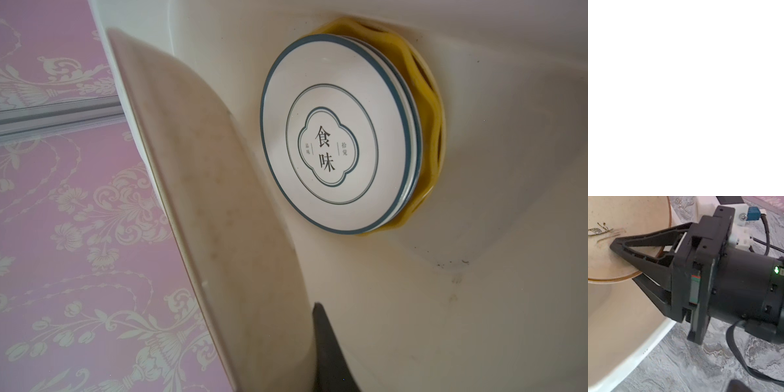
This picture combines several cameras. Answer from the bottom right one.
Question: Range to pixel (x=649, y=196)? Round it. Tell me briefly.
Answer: 12 inches.

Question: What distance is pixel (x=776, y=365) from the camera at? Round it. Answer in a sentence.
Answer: The camera is 29 inches from pixel (x=776, y=365).

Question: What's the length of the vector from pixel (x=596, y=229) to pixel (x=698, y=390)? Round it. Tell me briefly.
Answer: roughly 15 inches

